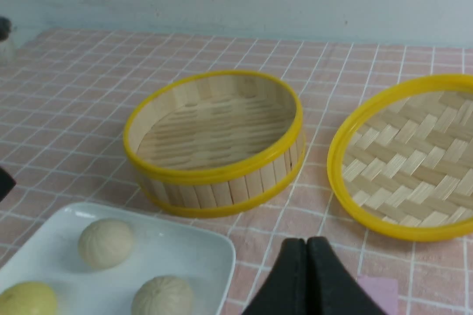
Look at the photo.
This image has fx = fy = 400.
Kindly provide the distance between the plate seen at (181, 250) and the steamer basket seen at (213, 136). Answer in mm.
Around 172 mm, point to point.

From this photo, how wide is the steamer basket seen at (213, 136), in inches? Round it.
Around 8 in, I'd say.

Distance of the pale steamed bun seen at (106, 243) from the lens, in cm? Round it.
Depth: 38 cm.

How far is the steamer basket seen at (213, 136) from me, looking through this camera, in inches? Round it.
The camera is 21 in from the steamer basket seen at (213, 136).

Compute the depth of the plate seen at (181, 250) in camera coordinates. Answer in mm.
About 419 mm.

